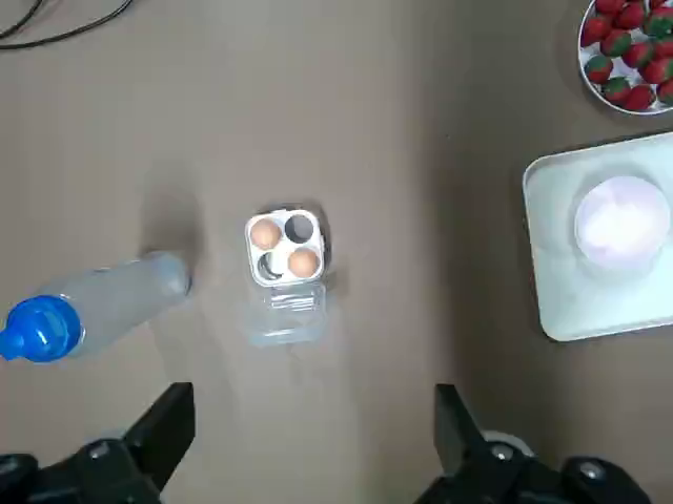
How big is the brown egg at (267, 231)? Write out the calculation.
Real size ≈ 3.8 cm
Edge pixels: (255, 244), (274, 225)
Size in the image = √((274 - 255)² + (244 - 225)²) = 27 px
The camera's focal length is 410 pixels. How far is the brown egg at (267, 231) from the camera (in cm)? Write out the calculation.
Depth = focal length · real size / size in the image = 410 · 3.8 / 27 = 57.7 cm
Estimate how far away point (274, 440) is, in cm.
64.0
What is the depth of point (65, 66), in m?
0.58
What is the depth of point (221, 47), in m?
0.57
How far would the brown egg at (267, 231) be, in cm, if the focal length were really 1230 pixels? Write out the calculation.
Depth = focal length · real size / size in the image = 1230 · 3.8 / 27 = 173.1 cm
